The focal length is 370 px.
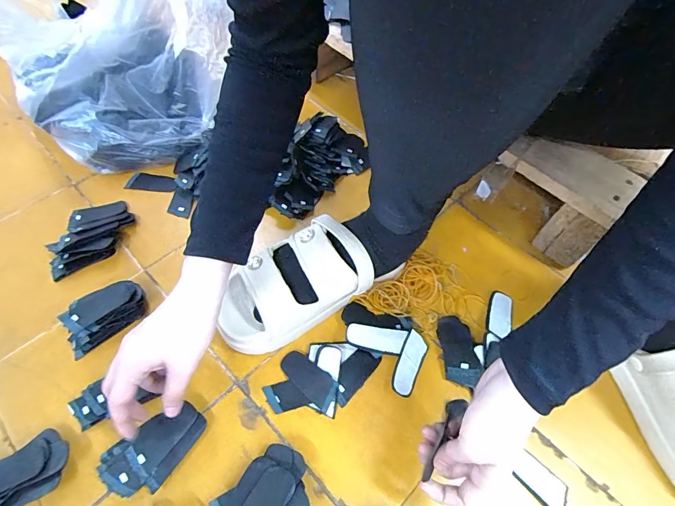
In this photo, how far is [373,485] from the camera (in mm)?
355

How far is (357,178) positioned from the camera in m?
0.591

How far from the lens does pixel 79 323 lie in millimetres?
403

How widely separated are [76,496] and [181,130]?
1.515 feet

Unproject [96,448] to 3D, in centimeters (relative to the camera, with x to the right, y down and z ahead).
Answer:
(-24.2, 19.7, 35.7)

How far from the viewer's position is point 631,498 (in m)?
0.362

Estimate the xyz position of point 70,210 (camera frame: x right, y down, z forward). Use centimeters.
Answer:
(-37.6, -5.9, 51.8)

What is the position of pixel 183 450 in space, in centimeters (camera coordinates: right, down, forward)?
(-15.2, 19.6, 35.3)

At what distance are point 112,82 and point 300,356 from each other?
18.57 inches

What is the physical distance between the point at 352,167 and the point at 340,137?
0.168ft

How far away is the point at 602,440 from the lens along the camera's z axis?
39.0 cm

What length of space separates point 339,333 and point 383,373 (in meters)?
0.069

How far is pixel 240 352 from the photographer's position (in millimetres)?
422

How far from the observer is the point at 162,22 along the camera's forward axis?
51.9 centimetres

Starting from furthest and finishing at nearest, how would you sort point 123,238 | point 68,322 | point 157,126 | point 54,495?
1. point 157,126
2. point 123,238
3. point 68,322
4. point 54,495

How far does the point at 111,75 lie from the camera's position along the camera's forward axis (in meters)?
0.536

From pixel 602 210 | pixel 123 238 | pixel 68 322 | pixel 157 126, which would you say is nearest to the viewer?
pixel 68 322

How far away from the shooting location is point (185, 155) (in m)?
0.569

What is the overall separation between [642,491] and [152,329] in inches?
19.61

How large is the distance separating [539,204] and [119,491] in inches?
25.03

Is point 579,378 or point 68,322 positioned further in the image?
point 68,322

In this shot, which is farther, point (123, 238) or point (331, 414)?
point (123, 238)

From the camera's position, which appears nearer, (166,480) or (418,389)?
(166,480)
